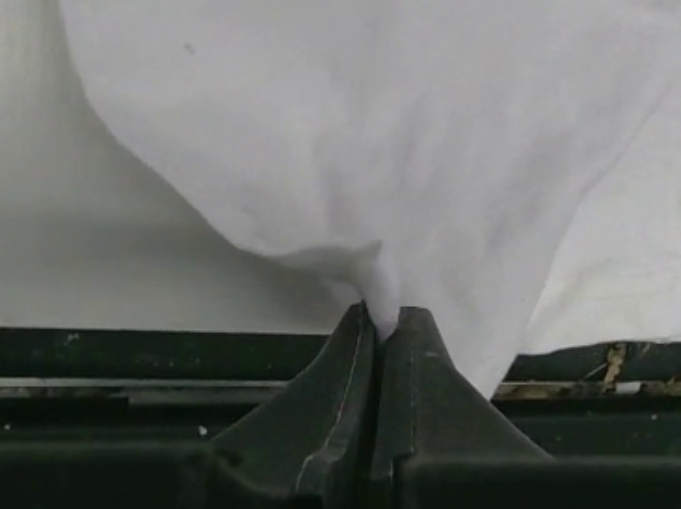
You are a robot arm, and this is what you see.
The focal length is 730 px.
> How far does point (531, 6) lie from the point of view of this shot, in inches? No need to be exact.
6
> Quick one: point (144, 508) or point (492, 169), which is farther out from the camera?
point (492, 169)
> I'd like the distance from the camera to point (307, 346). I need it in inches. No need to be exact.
7
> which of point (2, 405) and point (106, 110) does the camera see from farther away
point (2, 405)
